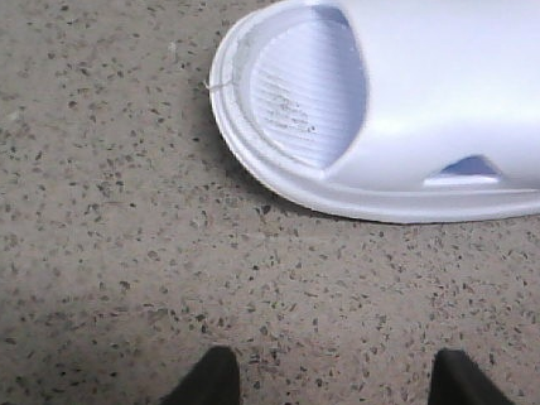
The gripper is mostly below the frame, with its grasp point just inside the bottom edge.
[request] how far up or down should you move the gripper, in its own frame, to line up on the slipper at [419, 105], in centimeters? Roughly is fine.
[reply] up 3 centimeters
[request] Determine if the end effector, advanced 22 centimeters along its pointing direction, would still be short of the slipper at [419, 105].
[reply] no
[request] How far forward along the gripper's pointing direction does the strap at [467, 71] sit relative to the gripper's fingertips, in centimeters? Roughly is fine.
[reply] 13 centimeters
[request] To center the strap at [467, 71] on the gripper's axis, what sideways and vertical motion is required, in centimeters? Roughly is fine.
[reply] right 5 centimeters, up 4 centimeters
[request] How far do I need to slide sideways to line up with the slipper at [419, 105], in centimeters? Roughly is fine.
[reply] right 3 centimeters
